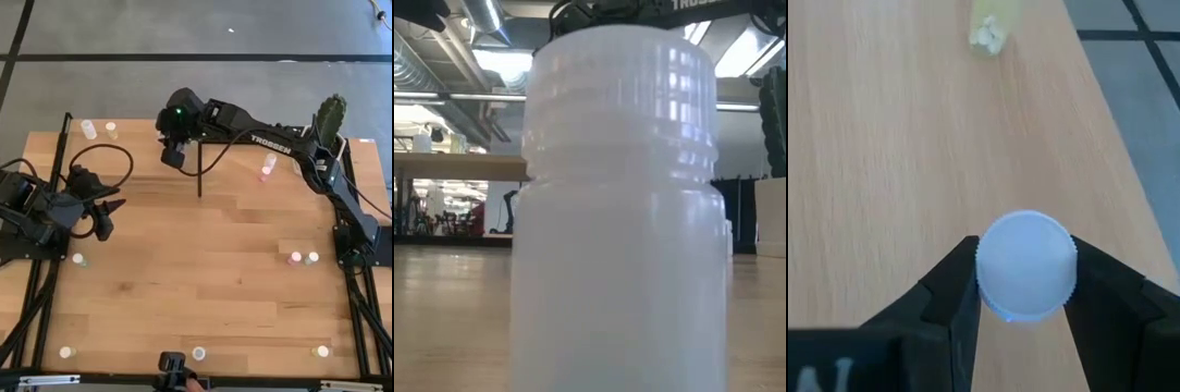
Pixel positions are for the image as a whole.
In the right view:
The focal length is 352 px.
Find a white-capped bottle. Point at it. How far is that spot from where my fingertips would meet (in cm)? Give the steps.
Where the fingertips would meet: at (1021, 252), depth ≈ 10.9 cm
White-capped bottle: at (1025, 267), depth ≈ 9.0 cm
Ahead = object depth − fingertip depth = 9.0 − 10.9 = -1.9 cm
Right of the fingertips ≈ -0.1 cm
Down from the fingertips ≈ 0.1 cm
Total distance = √(ahead² + right² + down²) = √((-1.9)² + (-0.1)² + 0.1²) = 1.9 cm
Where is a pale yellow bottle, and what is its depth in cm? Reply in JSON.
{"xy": [988, 31], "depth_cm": 21.4}
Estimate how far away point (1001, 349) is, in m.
0.151
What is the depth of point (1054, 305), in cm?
8.7
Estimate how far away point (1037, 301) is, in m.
0.087
